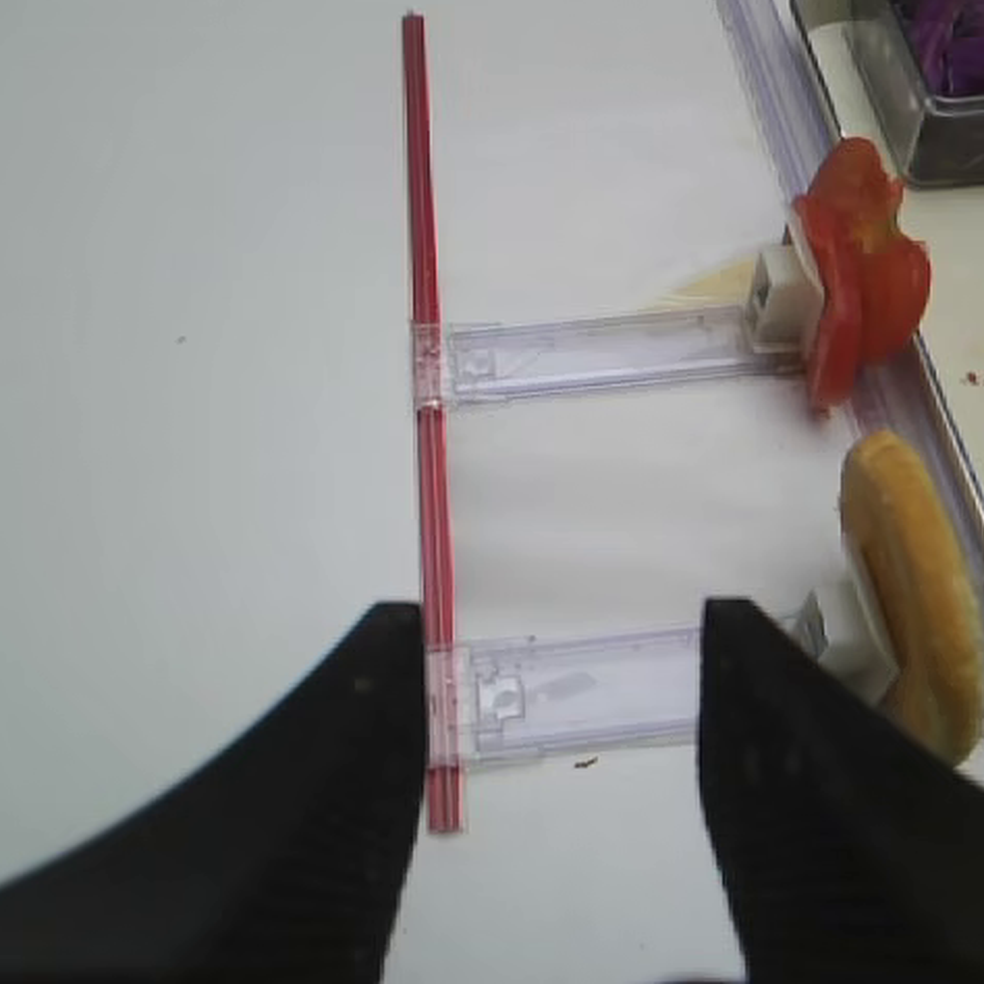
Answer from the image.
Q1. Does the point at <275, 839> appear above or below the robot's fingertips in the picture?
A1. Below.

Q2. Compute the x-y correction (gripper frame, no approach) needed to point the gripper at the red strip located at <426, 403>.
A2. 4.9 cm to the left / 6.1 cm down.

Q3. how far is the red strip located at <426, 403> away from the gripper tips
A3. 28.1 cm.

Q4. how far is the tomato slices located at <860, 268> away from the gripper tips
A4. 28.1 cm.

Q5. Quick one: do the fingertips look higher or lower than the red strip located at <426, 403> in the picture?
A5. Lower.

